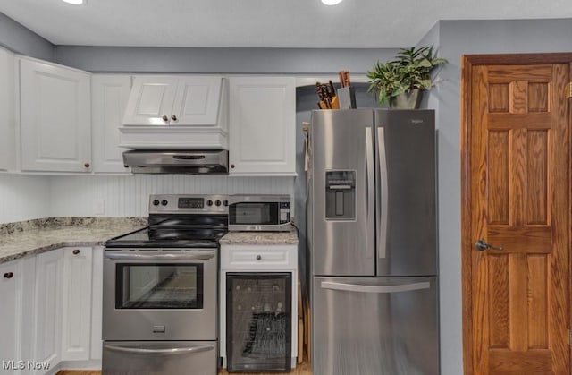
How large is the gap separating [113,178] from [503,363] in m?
3.30

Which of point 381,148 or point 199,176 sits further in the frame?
point 199,176

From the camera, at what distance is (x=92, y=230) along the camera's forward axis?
2619 millimetres

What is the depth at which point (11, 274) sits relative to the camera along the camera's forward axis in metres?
1.74

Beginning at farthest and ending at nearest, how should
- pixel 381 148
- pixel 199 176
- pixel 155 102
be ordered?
pixel 199 176 → pixel 155 102 → pixel 381 148

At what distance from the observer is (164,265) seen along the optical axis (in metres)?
2.11

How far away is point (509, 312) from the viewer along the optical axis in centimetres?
206

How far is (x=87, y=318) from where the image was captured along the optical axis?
2.17 metres

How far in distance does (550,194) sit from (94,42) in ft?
11.5

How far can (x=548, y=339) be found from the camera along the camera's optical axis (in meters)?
2.05

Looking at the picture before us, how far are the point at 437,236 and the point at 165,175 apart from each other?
7.34 feet

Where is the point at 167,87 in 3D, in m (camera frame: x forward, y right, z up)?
(2.40, -0.91, 0.77)

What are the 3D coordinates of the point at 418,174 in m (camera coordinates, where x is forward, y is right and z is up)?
(1.98, 0.84, 0.08)

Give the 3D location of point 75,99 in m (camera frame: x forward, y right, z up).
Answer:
(2.41, -1.63, 0.68)

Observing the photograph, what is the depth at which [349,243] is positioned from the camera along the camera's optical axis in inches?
78.3

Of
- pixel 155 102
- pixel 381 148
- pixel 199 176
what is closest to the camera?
pixel 381 148

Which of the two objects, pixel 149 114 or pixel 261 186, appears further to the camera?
pixel 261 186

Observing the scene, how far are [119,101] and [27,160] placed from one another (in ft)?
2.50

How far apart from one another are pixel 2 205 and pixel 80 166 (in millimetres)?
572

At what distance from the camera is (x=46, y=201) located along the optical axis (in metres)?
2.70

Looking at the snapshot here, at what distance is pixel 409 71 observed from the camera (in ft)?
6.88

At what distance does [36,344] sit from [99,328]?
1.14 ft
